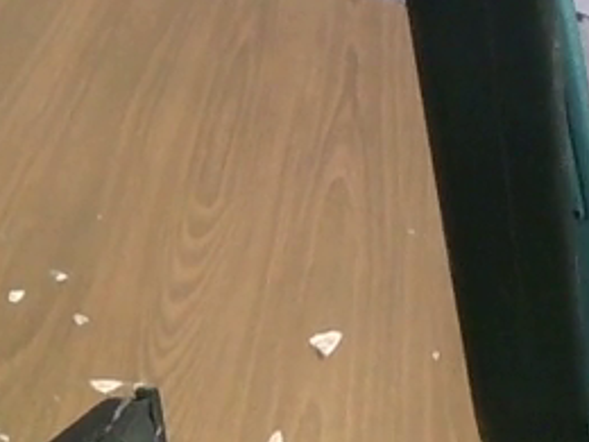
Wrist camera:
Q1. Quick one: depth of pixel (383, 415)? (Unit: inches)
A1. 17.3

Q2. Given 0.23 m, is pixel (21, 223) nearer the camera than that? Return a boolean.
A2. False

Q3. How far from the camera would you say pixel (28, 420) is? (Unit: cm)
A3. 39.4

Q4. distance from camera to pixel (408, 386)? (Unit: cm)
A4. 45.6

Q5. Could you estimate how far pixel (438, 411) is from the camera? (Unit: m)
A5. 0.450

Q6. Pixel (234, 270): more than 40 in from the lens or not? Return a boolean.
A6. False

